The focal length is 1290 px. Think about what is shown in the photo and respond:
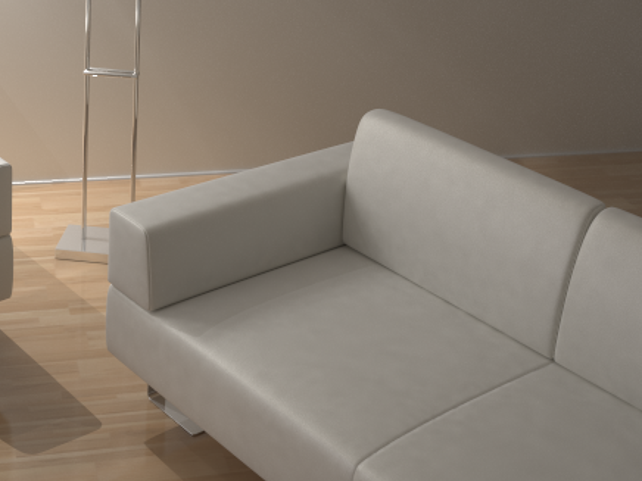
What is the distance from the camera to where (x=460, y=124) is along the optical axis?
505cm

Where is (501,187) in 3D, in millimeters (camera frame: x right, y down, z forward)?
(423, -127, 3119)

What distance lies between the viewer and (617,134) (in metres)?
5.28

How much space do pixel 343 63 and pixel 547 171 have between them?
91 centimetres

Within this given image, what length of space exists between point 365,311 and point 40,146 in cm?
185

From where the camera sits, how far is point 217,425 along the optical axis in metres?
3.02

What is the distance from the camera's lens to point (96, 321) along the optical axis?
3.84 metres

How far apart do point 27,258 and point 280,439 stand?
1580 millimetres

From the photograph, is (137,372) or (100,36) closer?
(137,372)

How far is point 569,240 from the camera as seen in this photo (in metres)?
2.99

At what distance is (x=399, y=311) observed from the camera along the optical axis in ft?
10.5

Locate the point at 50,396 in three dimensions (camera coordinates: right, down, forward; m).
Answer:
(-0.70, 0.39, 3.49)

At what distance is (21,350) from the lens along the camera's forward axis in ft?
12.0

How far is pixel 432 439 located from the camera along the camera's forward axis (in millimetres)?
2756

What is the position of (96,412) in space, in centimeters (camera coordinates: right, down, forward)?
(-57, 43, 345)

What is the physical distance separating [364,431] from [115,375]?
41.1 inches

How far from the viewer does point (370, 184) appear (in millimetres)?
3390

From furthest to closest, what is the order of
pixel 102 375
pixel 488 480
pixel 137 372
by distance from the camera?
1. pixel 102 375
2. pixel 137 372
3. pixel 488 480

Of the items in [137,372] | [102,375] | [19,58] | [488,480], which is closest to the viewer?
[488,480]

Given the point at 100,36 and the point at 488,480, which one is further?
the point at 100,36

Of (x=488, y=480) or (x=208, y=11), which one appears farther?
(x=208, y=11)

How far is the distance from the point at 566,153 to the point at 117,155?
1789mm

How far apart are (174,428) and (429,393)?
80 centimetres
